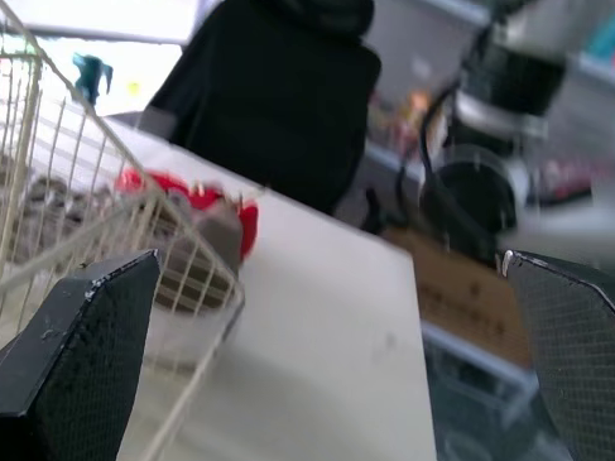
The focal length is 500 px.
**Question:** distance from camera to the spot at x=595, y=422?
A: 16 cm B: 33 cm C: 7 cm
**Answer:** C

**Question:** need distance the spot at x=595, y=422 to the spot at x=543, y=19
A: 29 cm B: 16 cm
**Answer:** A

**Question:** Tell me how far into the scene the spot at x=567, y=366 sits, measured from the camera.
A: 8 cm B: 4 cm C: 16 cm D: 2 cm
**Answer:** A

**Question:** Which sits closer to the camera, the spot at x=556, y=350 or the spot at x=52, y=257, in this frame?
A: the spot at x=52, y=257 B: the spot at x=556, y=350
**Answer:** B

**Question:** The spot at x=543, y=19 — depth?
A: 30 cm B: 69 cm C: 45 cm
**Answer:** A

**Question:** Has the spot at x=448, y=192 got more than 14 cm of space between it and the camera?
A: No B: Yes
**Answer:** B

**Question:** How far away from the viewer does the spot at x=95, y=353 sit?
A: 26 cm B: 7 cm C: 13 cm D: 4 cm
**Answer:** B

